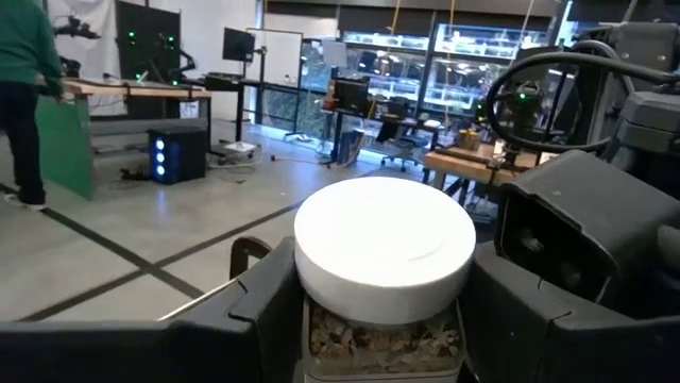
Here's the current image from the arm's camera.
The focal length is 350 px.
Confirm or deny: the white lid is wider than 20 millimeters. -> Yes.
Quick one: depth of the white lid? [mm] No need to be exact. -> ~88 millimeters.
